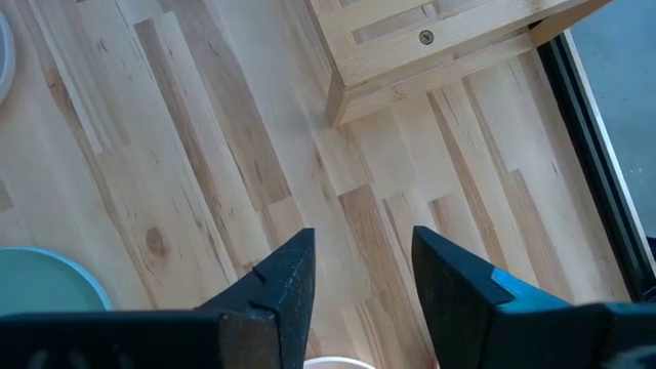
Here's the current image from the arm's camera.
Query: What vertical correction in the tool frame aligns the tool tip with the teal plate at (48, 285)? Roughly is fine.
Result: Move the gripper 0.16 m down.
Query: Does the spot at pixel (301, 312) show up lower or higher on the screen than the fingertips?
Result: The spot at pixel (301, 312) is lower in the image.
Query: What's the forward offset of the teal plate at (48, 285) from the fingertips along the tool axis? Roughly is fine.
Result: 0.19 m from the fingertips.
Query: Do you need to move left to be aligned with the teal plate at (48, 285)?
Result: Yes.
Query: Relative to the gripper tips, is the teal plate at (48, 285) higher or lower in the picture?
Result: In the picture, the teal plate at (48, 285) appears lower than the gripper tips.
